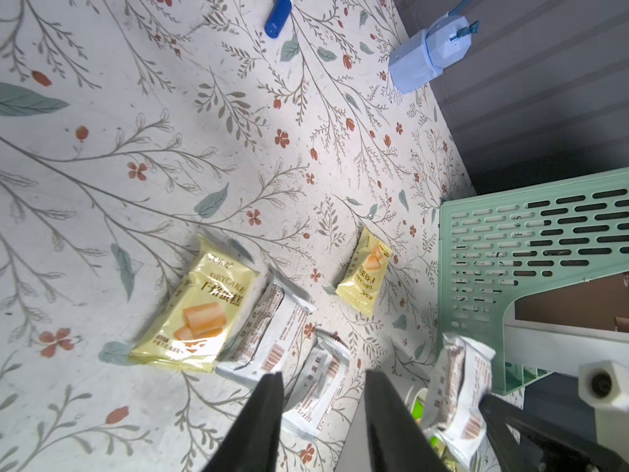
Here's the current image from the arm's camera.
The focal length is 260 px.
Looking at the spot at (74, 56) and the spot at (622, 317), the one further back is the spot at (622, 317).
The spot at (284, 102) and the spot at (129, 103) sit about 130 mm from each other.
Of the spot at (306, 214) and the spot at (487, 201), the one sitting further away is the spot at (487, 201).
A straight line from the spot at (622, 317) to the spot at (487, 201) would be 188 mm long.
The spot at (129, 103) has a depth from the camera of 180 mm.
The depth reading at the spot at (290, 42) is 272 mm.
